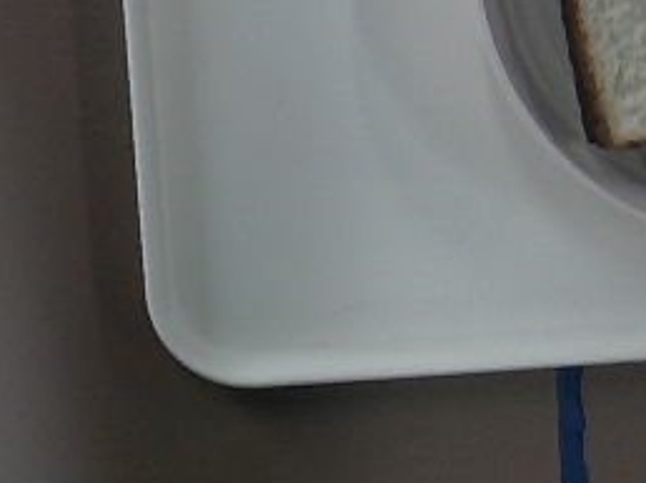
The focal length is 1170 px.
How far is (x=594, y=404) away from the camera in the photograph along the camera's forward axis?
0.46 m

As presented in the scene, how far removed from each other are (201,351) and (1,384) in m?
0.08

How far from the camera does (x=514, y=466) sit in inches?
18.29

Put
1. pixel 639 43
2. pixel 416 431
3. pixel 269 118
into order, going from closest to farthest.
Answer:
pixel 639 43
pixel 269 118
pixel 416 431

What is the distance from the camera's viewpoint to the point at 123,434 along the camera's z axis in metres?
0.44

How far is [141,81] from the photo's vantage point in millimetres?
397

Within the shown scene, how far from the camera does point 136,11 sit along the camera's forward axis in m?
0.39

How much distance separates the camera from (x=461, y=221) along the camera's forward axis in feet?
1.44

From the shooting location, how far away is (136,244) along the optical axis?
16.95 inches

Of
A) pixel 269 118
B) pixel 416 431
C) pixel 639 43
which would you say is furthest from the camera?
pixel 416 431

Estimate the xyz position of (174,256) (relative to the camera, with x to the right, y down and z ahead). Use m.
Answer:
(-0.054, 0.005, 0.419)

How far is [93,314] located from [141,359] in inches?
0.99

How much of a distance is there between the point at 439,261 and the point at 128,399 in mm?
127

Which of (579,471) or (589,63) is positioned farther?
(579,471)

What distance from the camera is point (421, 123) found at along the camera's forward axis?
43.2 cm

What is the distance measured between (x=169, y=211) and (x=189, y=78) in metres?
0.05

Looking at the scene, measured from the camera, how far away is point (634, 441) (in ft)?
1.54

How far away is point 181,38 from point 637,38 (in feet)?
0.49

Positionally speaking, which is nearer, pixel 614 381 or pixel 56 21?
pixel 56 21

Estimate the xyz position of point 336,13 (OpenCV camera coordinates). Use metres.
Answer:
(0.004, -0.081, 0.421)

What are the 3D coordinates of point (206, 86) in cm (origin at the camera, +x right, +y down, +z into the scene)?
(-4.2, -5.5, 41.8)

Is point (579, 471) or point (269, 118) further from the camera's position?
point (579, 471)

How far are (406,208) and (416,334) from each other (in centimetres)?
4.7
